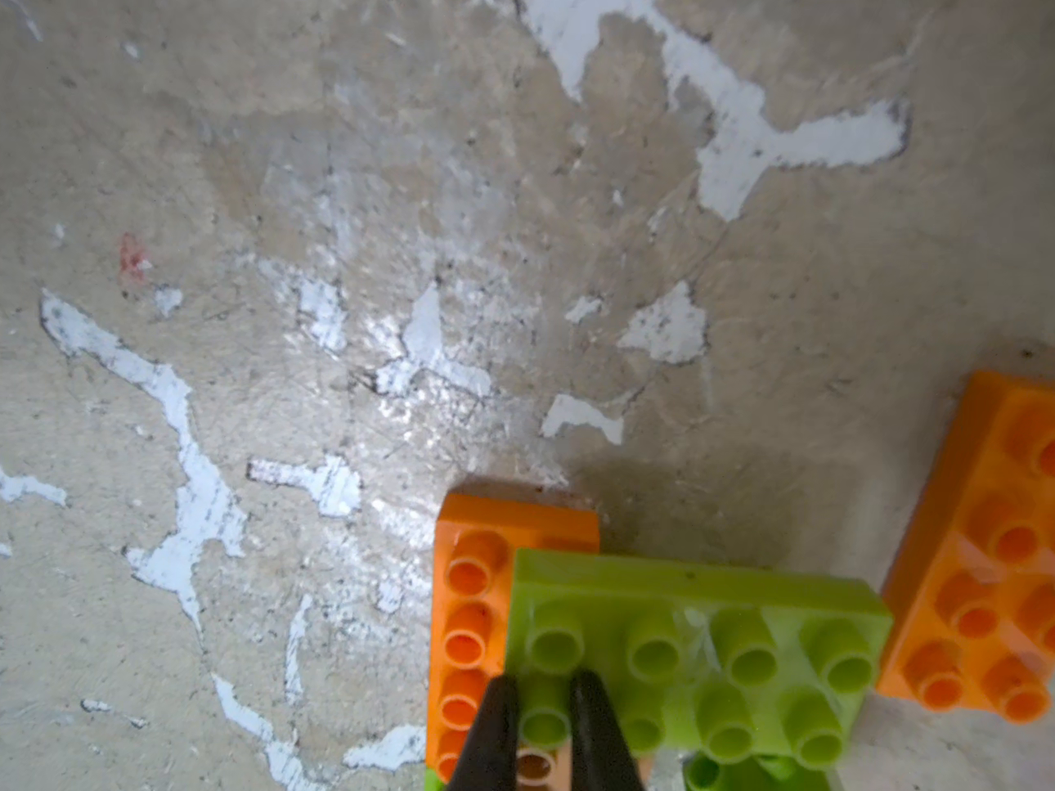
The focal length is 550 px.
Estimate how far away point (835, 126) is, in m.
0.087
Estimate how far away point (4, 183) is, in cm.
9.7
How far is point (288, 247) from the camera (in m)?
0.098
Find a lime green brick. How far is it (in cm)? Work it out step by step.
Position in the image: (735, 657)
Edges: (690, 748), (704, 566)
Size in pixels = √((704 - 690)² + (748 - 566)²) = 183 px
Physical size ≈ 3.1 cm
Depth = focal length · physical size / size in pixels = 550 · 3.1 / 183 = 9.3 cm
